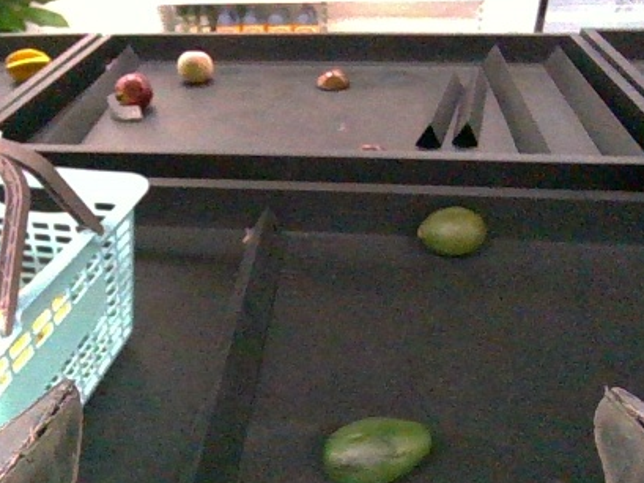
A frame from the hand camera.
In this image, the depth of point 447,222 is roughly 86.0 cm.
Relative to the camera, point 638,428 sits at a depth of 9.1 cm.
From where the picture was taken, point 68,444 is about 9.1 cm away.
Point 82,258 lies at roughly 52.6 cm from the camera.
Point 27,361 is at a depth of 46.0 cm.
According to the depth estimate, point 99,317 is 59.1 cm from the camera.
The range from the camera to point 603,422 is 10.0 cm.
